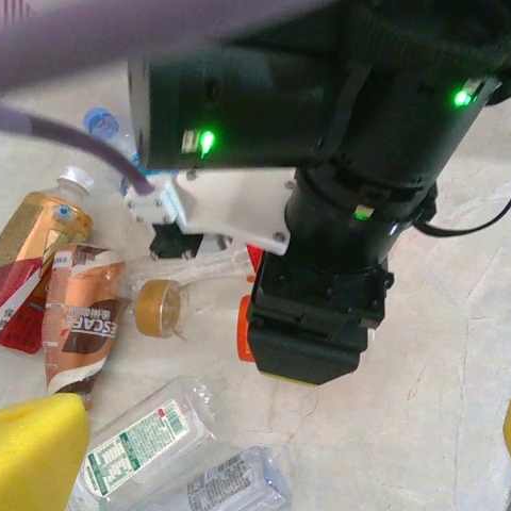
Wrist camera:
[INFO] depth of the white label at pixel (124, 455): 28.2 cm
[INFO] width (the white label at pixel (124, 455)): 2.9 cm
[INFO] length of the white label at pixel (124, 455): 7.8 cm
